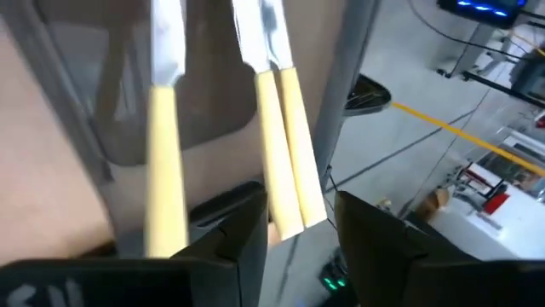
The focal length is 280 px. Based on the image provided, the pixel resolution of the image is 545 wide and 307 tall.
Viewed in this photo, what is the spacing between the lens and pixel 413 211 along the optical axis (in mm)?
5770

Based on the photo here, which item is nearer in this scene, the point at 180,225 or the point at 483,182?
the point at 180,225

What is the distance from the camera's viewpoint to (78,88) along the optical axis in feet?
0.490

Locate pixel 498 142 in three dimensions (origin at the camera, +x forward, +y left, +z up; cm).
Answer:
(528.5, -433.5, 23.9)

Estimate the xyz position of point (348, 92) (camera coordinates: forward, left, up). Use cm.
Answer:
(28.5, -7.7, 6.4)

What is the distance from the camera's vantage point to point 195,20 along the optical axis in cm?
16.4

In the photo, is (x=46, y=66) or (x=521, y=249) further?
(x=521, y=249)

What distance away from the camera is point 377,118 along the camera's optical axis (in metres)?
2.382

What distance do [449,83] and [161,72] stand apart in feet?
11.264

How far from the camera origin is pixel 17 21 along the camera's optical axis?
0.401ft

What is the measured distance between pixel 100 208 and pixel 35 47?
123 mm

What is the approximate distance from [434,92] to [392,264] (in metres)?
3.232

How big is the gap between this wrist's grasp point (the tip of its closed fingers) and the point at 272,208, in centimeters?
7.6

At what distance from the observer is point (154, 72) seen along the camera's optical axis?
11.9 cm

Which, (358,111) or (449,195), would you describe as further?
(449,195)

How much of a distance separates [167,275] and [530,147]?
6.507 metres

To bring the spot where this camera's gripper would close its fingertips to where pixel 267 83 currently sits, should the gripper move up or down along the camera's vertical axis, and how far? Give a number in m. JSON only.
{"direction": "up", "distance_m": 0.059}

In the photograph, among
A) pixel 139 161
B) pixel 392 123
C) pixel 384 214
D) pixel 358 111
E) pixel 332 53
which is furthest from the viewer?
pixel 392 123

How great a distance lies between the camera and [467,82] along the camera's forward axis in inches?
125.66

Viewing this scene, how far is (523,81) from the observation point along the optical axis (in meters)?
2.357

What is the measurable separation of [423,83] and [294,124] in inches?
109.46

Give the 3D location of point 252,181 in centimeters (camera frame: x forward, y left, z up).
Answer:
(29.8, 2.3, -2.8)

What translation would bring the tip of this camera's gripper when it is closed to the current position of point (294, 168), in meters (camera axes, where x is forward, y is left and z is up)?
(0.069, -0.003, 0.010)

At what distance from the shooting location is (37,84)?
0.140 metres

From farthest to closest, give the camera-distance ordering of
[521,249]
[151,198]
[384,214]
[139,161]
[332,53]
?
[521,249], [332,53], [139,161], [151,198], [384,214]

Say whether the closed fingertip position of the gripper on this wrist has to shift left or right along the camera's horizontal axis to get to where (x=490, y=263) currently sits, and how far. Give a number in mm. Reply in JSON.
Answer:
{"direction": "right", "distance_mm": 20}

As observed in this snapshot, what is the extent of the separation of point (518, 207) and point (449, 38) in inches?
198.65
